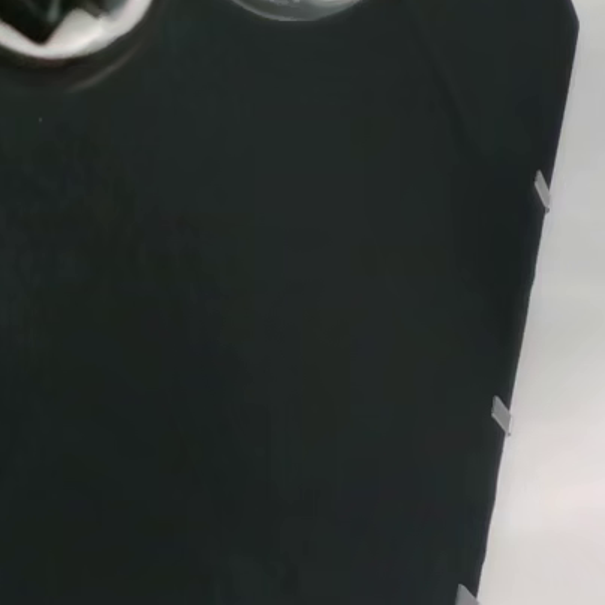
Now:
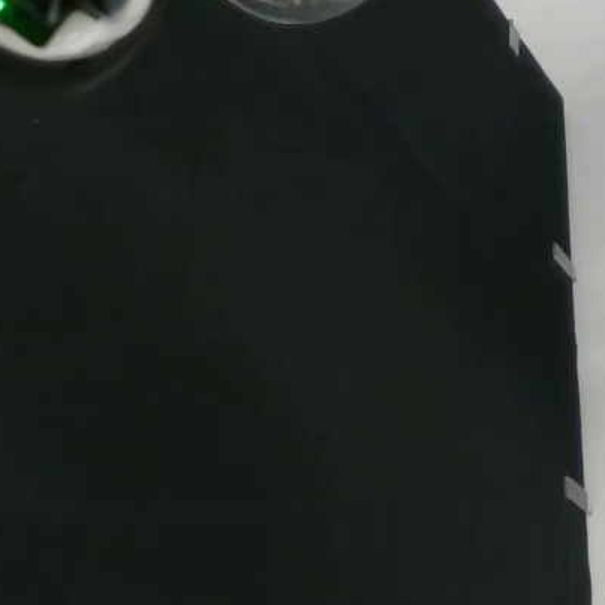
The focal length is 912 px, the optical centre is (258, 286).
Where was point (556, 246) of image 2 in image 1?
[539, 174]
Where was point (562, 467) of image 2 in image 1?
[492, 387]
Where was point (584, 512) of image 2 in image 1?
[504, 432]
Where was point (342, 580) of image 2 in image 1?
[276, 455]
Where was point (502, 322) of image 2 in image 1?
[472, 239]
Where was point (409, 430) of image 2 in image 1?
[366, 327]
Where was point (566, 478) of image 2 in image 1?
[495, 398]
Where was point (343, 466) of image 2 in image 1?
[299, 350]
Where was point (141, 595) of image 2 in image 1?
[90, 437]
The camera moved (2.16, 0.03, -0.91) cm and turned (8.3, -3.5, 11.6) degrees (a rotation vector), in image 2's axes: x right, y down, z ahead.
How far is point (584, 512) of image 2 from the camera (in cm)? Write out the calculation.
In image 1: (504, 432)
Lens distortion: small
Corrected for the turn = (504, 432) rotated by (-8.3, 3.5, -11.6) degrees = (613, 513)
Disparity in x = 613 - 584 = 29 px
Pixels from centre = 613 - 258 = 355 px
Depth = (focal length * move right - pixels from centre * move ahead) / disparity = (912 * 2.16 - 355 * (-0.91)) / 29 = (1969.92 - (-323.05)) / 29 = 2292.97 / 29 = 79.1 cm
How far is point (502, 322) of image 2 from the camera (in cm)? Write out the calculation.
In image 1: (472, 239)
Lens distortion: small
Corrected for the turn = (472, 239) rotated by (-8.3, 3.5, -11.6) degrees = (531, 322)
Disparity in x = 531 - 502 = 29 px
Pixels from centre = 531 - 258 = 273 px
Depth = (focal length * move right - pixels from centre * move ahead) / disparity = (912 * 2.16 - 273 * (-0.91)) / 29 = (1969.92 - (-248.43)) / 29 = 2218.35 / 29 = 76.5 cm
